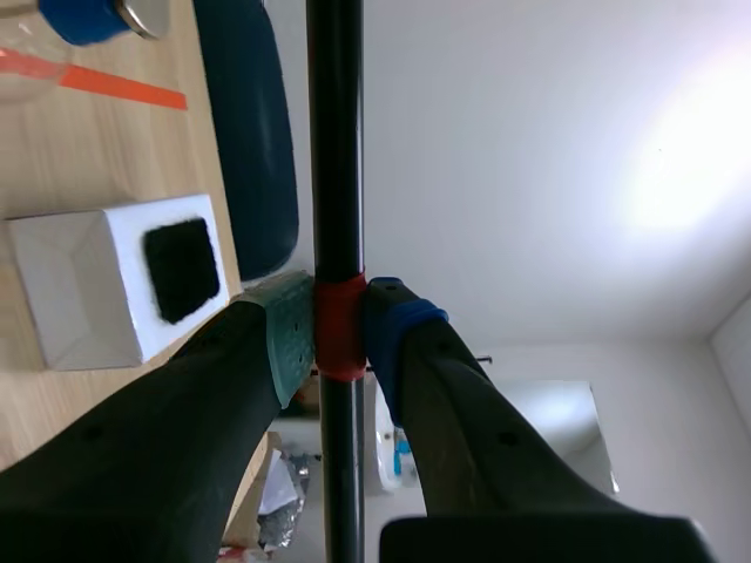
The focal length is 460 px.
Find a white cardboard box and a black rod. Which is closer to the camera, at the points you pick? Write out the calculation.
White cardboard box: pixel (82, 260), depth: about 31.4 cm
Black rod: pixel (324, 41), depth: about 9.5 cm
Comparison: 9.5 < 31.4
Closer to the camera: black rod
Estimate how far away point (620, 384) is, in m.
2.46
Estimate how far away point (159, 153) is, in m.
0.50
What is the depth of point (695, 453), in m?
2.30
